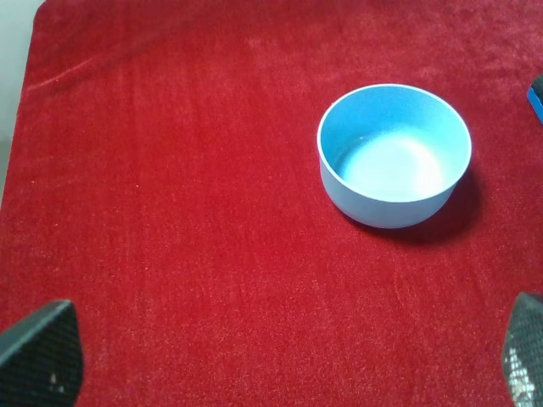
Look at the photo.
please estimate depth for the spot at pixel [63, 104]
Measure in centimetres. The camera is 50.8 cm from the spot at pixel [63, 104].
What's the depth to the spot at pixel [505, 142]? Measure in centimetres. Looks like 45.0 cm.
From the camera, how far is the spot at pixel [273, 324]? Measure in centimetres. I'd say 37.4 cm.
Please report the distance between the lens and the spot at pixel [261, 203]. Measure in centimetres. Maybe 43.2 cm.
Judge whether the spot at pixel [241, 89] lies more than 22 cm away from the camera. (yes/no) yes
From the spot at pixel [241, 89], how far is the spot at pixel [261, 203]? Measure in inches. Around 5.3 in, point to point.
